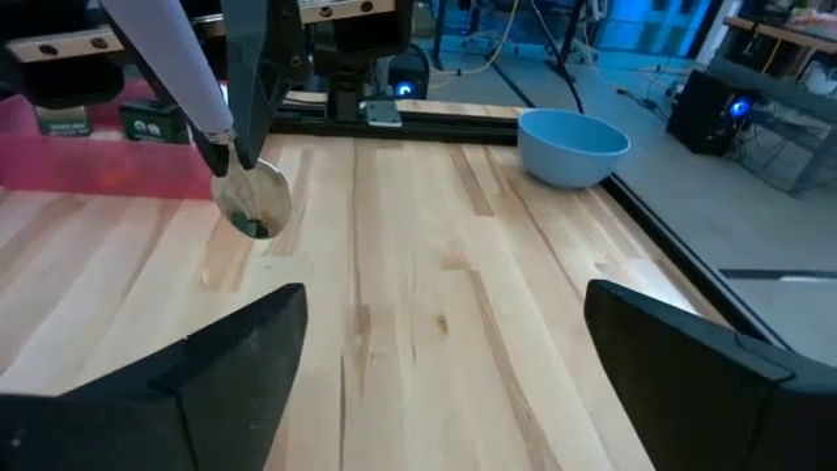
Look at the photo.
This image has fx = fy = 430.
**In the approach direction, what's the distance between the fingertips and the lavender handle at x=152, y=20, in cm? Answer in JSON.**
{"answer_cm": 2.5}

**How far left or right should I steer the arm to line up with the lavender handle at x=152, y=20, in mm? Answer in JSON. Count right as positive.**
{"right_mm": -78}

